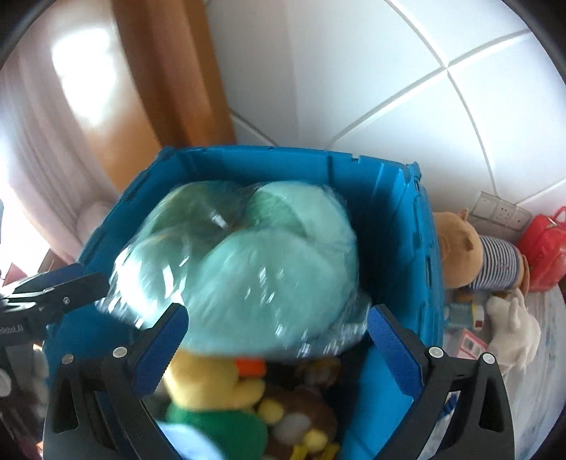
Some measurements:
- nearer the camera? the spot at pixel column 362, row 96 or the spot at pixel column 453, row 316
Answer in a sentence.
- That would be the spot at pixel column 362, row 96.
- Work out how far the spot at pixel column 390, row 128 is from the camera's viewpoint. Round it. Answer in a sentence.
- The spot at pixel column 390, row 128 sits about 33cm away.
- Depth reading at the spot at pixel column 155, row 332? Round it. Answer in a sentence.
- It's 8cm away.
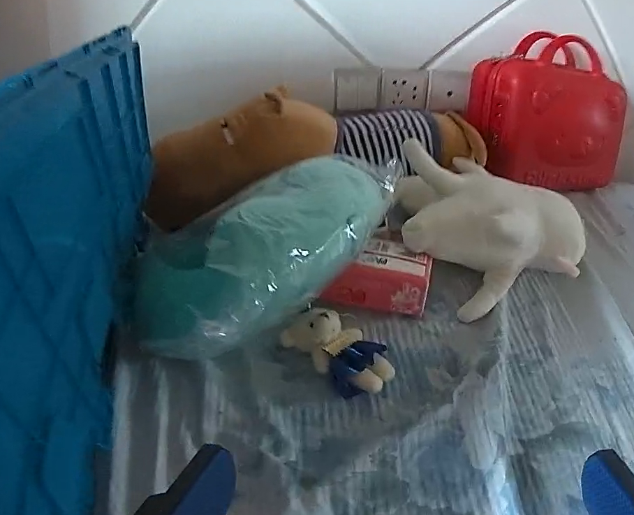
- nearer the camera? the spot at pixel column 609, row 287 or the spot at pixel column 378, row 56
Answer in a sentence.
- That would be the spot at pixel column 609, row 287.
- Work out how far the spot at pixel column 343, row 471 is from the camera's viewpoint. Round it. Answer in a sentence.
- The spot at pixel column 343, row 471 sits about 32cm away.
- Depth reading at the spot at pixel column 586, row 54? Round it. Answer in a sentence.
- It's 61cm away.
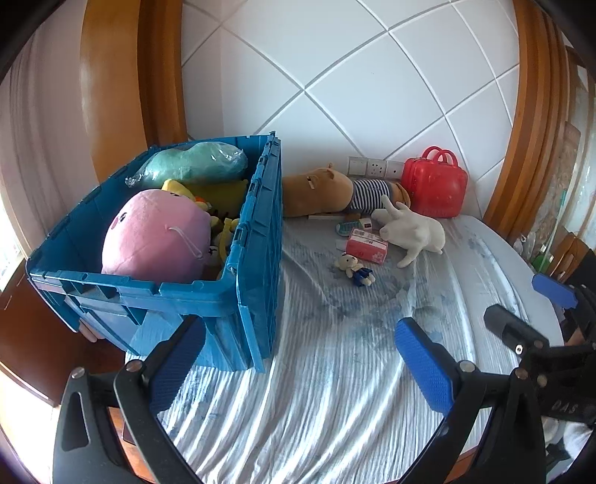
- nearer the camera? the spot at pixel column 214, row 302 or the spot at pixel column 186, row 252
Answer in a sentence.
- That would be the spot at pixel column 214, row 302.
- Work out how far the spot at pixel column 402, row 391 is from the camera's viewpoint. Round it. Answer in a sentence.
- The spot at pixel column 402, row 391 sits about 35cm away.
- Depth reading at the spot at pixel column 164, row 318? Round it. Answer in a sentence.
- It's 23cm away.
